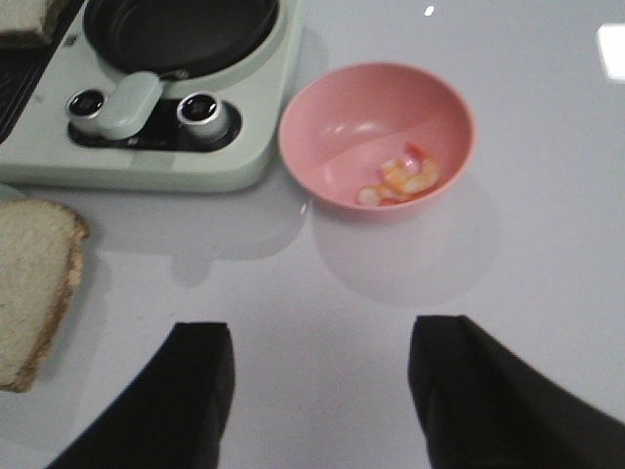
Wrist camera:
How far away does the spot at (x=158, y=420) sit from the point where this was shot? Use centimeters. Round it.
8 centimeters
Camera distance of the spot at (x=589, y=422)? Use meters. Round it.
0.07 meters
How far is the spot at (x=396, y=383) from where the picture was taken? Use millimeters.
304 millimeters
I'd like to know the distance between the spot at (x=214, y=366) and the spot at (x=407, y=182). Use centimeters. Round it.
28 centimeters
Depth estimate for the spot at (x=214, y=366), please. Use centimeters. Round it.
10 centimeters
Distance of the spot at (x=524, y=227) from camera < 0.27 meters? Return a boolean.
False
